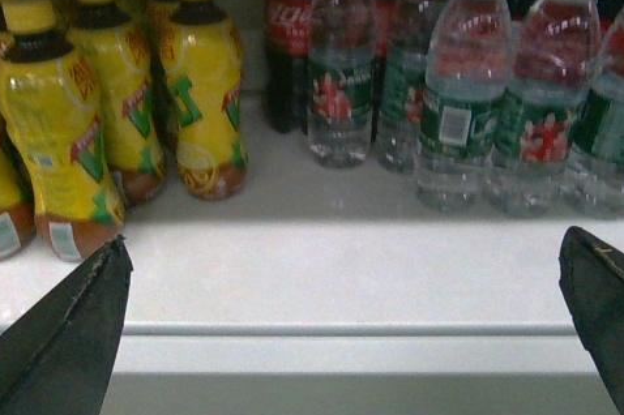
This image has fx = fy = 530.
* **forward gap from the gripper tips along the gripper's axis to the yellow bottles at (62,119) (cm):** 23.4
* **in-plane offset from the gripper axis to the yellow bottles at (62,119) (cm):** left: 16.1, down: 9.4
